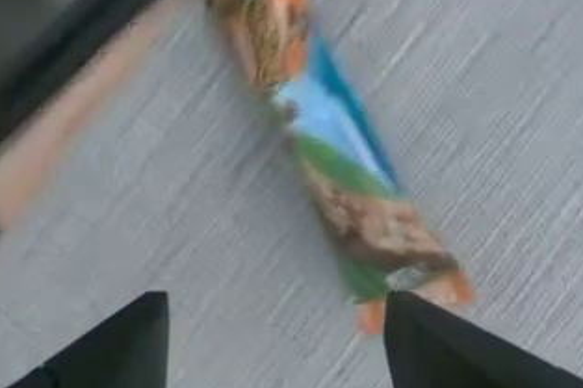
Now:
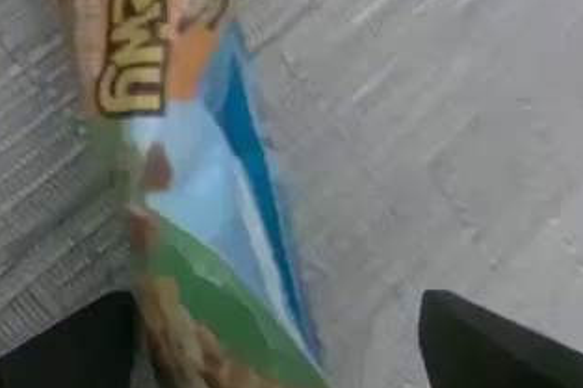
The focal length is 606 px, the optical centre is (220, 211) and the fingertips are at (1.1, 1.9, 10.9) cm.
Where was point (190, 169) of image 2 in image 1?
[305, 106]
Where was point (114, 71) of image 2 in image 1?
[259, 71]
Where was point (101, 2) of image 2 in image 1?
[248, 41]
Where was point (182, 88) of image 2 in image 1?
[296, 70]
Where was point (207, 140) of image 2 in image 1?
[315, 91]
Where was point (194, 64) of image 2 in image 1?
[299, 58]
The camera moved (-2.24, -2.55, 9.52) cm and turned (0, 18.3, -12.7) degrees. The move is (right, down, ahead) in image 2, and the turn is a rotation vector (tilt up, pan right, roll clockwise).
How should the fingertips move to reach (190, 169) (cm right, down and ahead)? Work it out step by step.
In image 1: (305, 106)
Lens distortion: small
Corrected for the turn = (305, 106) rotated by (0, -18.3, 12.7) degrees = (133, 106)
Parallax in y = 106 - 169 = -63 px
Pixels from centre = 106 - 211 = -105 px
Depth = (focal length × move down - pixels from centre × move ahead) / parallax = (606 × (-2.55) - (-105) × 9.52) / (-63) = (-1545.3 - (-999.6)) / (-63) = -545.7 / (-63) = 8.7 cm
Right of the camera = (x - centre x) × depth / focal length = (190 - 220) × 8.7 / 606 = -0.4 cm
Down from the camera = (y - centre y) × depth / focal length = (169 - 211) × 8.7 / 606 = -0.6 cm
Offset = (right, down, depth) - fingertips = (-0.4, -0.6, 8.7) - (1.1, 1.9, 10.9) = (-1.5, -2.5, -2.2) cm
Is that point where the fingertips would close? no
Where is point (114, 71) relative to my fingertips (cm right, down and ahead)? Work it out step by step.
In image 1: (259, 71)
Lens distortion: small, but the parallax is too slight for a reliable depth
Estimated depth ≈ 8.9 cm
Right of the camera = (x - centre x) × depth / focal length = (114 - 220) × 8.9 / 606 = -1.6 cm
Down from the camera = (y - centre y) × depth / focal length = (71 - 211) × 8.9 / 606 = -2.1 cm
Offset = (right, down, depth) - fingertips = (-1.6, -2.1, 8.9) - (1.1, 1.9, 10.9) = (-2.7, -4.0, -2.0) cm
Is that point where the fingertips would close? no
